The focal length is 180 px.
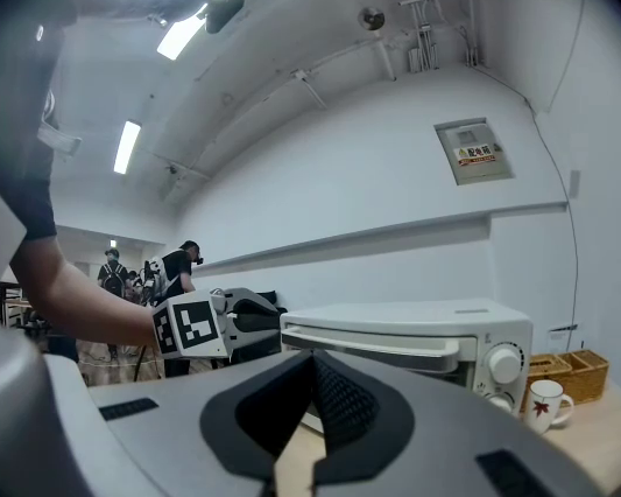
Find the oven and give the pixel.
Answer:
(402,315)

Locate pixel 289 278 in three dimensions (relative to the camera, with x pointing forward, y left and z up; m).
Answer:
(1.722, 0.209, -0.295)

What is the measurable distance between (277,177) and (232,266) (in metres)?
1.29

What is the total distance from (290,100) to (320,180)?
112.8 centimetres

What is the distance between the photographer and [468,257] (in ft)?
3.13

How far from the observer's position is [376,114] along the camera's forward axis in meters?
1.35

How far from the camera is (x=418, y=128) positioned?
3.728 feet

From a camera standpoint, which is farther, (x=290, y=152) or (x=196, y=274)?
(x=196, y=274)

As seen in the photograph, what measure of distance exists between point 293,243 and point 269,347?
0.97 meters

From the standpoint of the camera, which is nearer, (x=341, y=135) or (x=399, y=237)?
(x=399, y=237)

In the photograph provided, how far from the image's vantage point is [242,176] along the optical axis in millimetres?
2233

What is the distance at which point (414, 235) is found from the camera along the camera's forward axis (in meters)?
1.18

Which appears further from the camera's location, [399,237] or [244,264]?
[244,264]

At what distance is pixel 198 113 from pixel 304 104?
1413 mm

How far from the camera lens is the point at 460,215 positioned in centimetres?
93.3

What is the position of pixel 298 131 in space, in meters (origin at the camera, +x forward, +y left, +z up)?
(1.811, 0.131, 1.328)

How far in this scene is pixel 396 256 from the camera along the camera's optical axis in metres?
1.23

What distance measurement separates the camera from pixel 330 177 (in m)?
1.50
